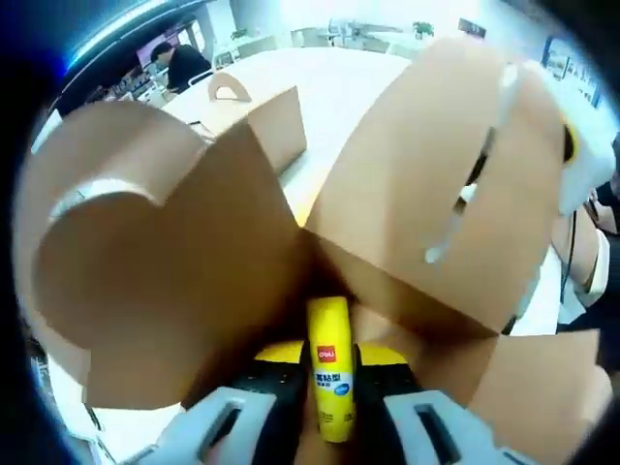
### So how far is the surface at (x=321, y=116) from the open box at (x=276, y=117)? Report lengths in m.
Roughly 0.128 metres in a straight line.

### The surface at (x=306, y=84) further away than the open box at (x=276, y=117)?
Yes

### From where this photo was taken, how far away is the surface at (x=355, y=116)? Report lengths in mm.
Depth: 243 millimetres.

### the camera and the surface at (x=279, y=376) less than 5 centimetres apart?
No

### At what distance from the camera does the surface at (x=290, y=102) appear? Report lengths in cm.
Maybe 15.0 centimetres.

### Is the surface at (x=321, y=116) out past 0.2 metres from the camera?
Yes

